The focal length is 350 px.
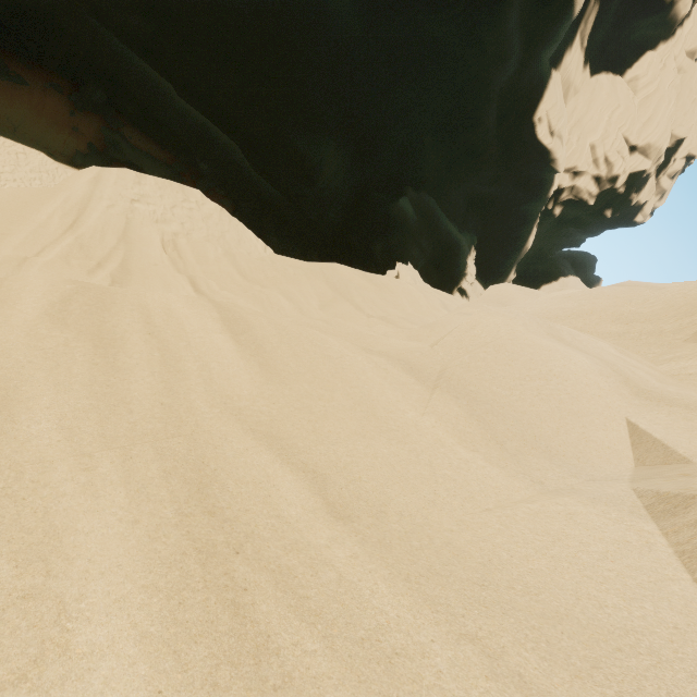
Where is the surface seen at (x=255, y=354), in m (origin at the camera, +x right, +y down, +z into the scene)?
(-0.86, 0.06, 3.23)

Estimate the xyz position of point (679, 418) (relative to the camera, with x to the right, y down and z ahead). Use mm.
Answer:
(2716, 577, 2863)

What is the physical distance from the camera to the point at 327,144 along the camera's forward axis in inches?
1045

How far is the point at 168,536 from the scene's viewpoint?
1.43 metres

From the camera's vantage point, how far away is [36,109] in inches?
802

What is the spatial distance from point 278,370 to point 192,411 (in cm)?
84

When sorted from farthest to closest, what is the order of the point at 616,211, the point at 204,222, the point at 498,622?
1. the point at 616,211
2. the point at 204,222
3. the point at 498,622

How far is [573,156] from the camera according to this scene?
42.5m

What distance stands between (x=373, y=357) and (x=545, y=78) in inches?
1712

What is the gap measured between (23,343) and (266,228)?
2954 centimetres

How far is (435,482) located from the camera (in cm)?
212

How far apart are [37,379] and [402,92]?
32.3 metres

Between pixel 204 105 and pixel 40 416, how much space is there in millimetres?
25630

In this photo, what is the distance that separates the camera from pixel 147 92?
22.5 m

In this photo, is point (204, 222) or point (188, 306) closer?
point (188, 306)

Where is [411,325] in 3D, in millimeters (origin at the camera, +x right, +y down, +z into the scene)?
(1565, -585, 8711)

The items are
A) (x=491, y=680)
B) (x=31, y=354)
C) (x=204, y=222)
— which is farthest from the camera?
(x=204, y=222)

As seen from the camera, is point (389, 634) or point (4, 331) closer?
point (389, 634)

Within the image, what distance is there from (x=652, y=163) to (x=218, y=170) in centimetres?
5677

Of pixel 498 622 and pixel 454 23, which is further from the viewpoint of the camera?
pixel 454 23

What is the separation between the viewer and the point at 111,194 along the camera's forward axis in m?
10.9

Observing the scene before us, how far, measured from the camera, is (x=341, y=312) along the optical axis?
9.48 metres

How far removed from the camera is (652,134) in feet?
147
